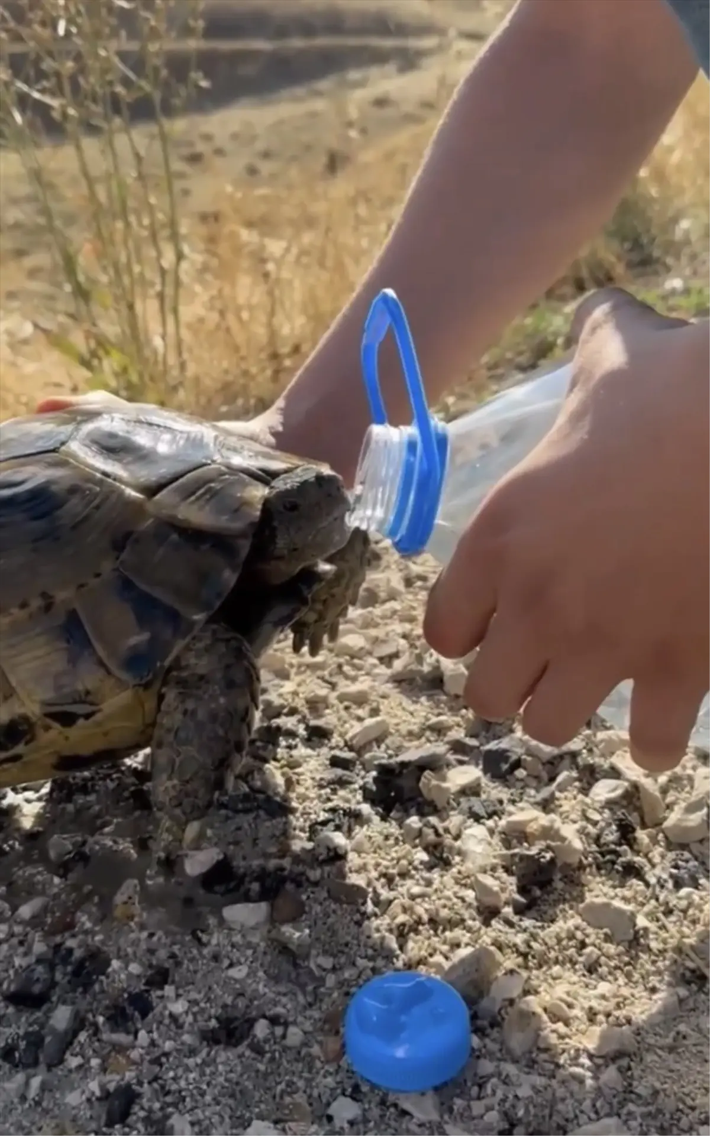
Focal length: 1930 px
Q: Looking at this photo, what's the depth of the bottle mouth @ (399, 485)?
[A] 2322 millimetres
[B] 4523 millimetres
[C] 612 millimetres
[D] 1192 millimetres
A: [C]
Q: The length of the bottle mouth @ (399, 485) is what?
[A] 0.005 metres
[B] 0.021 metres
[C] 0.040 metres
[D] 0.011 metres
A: [C]
